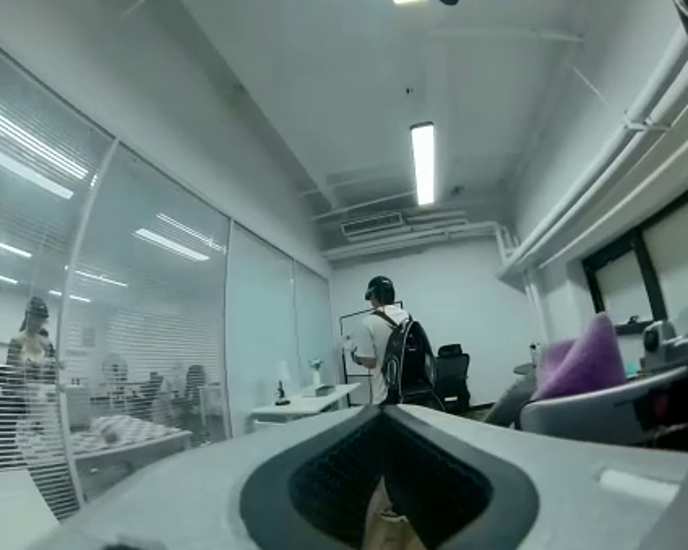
Depth of the spot at column 521, row 346 from the viewer in centimetres? Round it. Spell it out. Three hundred one centimetres
Depth of the spot at column 442, row 177 from the viewer in centimetres? Round it. Spell it out. Two hundred ninety-three centimetres
Depth of the spot at column 412, row 421 from the viewer in centimetres? Round it. Spell it out. Eight centimetres
